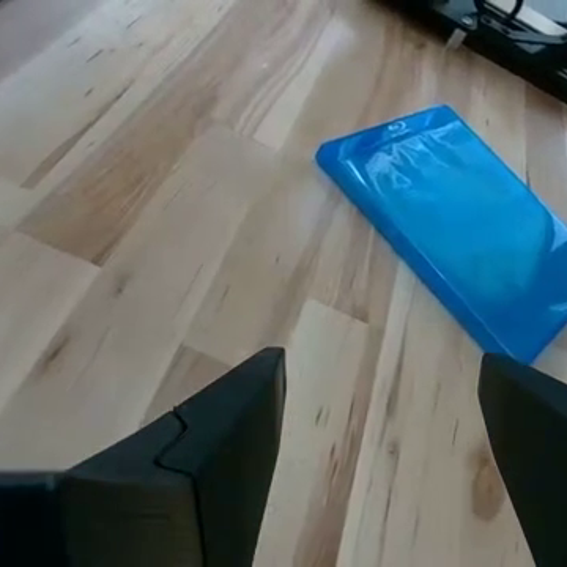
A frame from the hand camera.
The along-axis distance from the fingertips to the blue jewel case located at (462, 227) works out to 215 millimeters.
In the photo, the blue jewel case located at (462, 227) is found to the right of the gripper.
